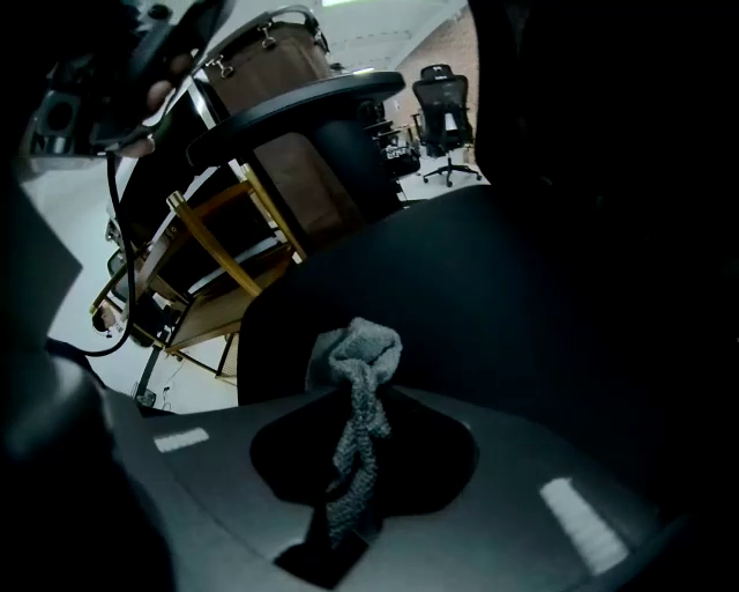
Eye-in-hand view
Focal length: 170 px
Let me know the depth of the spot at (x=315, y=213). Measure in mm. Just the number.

494

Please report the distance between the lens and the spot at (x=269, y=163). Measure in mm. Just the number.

368

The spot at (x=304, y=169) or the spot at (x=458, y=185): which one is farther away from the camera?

spot at (x=458, y=185)

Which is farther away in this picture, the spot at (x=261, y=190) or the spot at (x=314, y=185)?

spot at (x=314, y=185)

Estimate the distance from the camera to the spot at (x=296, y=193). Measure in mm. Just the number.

437

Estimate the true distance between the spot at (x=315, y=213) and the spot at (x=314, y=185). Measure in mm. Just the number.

82

